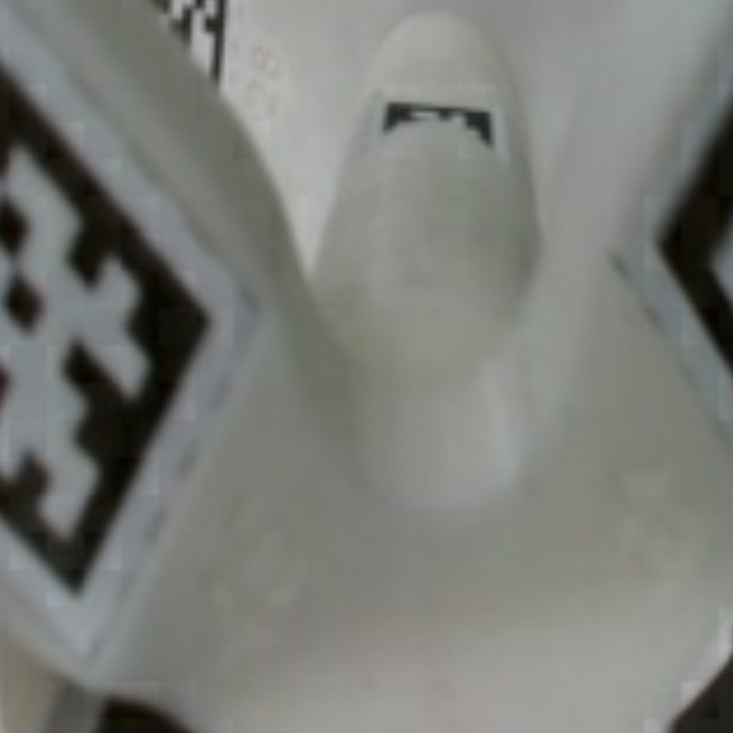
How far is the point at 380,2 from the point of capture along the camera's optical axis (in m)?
0.161

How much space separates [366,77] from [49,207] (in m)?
0.111

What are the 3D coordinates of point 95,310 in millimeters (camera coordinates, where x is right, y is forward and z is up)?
(-21, 60, 3)

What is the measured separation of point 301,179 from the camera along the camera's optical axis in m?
0.173

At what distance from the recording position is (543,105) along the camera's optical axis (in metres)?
0.163

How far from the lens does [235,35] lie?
0.166m

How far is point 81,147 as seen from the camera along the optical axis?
59 millimetres

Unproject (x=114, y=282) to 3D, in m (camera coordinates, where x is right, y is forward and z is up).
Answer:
(-0.020, 0.060, 0.004)

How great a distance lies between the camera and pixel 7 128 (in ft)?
0.192

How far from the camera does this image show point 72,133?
0.059 meters

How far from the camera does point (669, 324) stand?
0.205 feet

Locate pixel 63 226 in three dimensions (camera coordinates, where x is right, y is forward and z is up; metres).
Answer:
(-0.024, 0.060, 0.006)

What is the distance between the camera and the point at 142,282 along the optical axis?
60 millimetres
